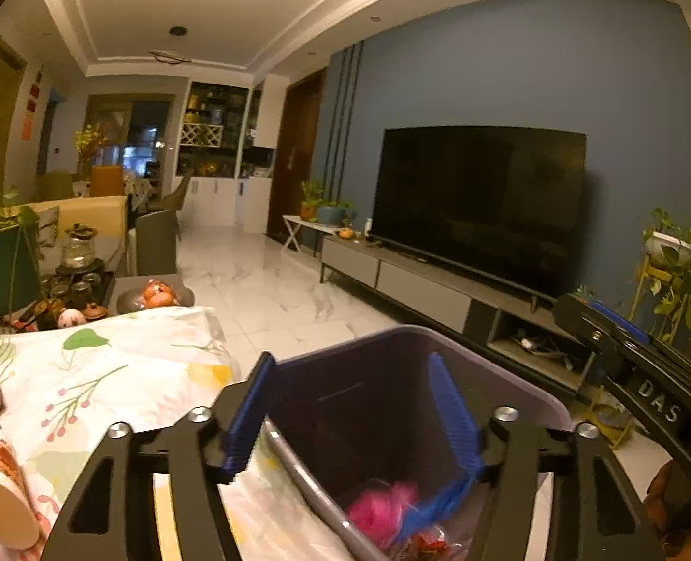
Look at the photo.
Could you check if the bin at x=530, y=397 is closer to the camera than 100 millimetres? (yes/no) No.
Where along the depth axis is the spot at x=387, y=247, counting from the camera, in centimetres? About 209.6 centimetres from the camera.
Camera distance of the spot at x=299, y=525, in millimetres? Somewhere near 147 millimetres.
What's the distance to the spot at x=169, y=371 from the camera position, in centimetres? Depth: 25.7 centimetres.
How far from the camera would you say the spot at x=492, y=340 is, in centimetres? 121.6 centimetres from the camera.
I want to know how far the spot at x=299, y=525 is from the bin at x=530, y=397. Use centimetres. 22.9 centimetres
